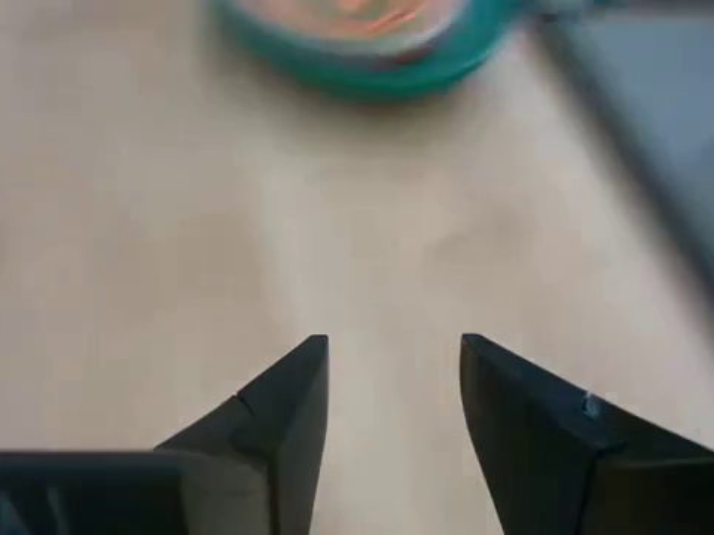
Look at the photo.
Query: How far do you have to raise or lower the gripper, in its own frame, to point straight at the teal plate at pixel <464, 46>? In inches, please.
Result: The gripper should go 3.5 in up.
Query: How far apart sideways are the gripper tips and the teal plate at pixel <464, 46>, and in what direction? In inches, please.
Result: 3.2 in to the right, more or less.
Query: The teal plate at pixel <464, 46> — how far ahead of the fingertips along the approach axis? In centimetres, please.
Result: 31.7 cm along the approach axis.
